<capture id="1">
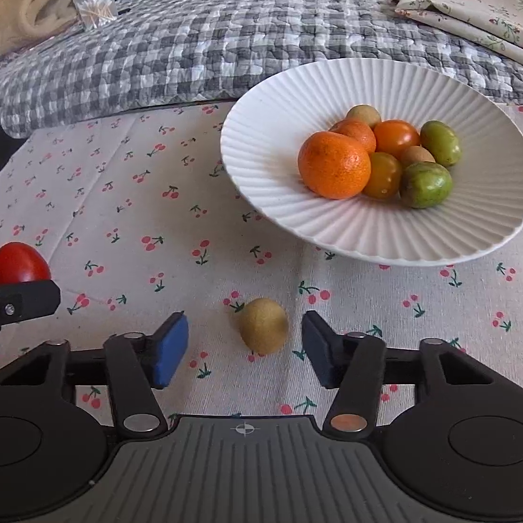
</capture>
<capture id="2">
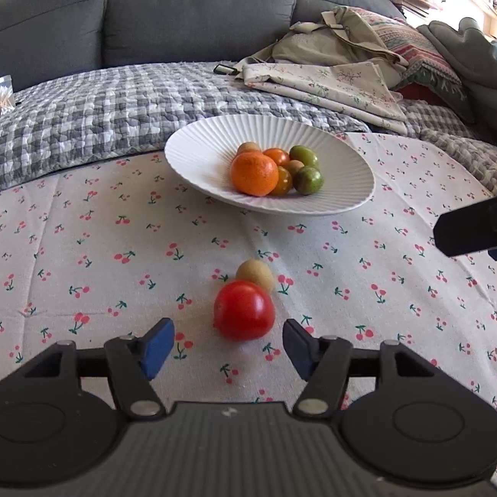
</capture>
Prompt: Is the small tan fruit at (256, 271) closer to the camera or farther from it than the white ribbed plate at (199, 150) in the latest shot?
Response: closer

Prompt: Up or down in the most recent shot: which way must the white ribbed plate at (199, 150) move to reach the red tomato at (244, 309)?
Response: down

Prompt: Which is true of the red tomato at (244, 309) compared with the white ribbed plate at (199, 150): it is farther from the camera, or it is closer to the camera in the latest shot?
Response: closer

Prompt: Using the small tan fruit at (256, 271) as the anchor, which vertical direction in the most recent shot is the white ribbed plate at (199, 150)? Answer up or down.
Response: up

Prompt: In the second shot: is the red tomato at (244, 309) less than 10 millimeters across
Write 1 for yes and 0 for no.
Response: 0

